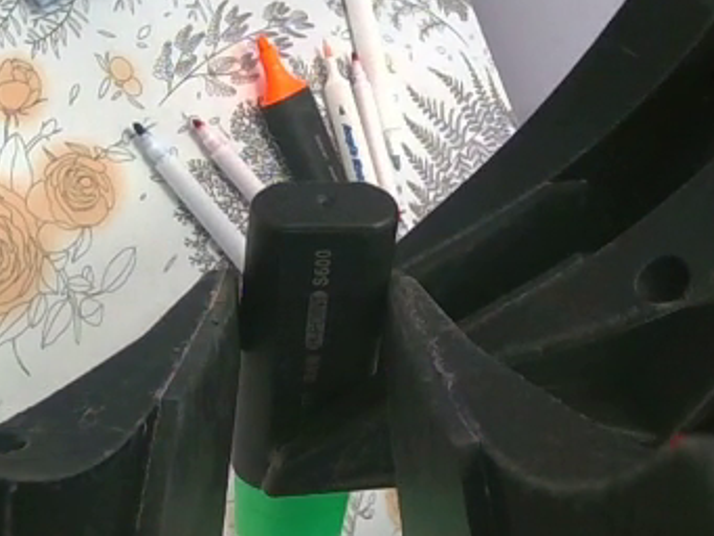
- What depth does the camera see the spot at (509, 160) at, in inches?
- The spot at (509, 160) sits about 6.7 in away.
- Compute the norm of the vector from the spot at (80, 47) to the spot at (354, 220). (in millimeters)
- I'd say 196 mm.
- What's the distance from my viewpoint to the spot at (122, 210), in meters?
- Estimated at 0.285 m.
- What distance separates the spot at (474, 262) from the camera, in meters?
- About 0.166 m from the camera.
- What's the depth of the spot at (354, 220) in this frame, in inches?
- I'd say 5.1 in.
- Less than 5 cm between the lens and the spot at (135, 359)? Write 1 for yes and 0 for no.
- 0
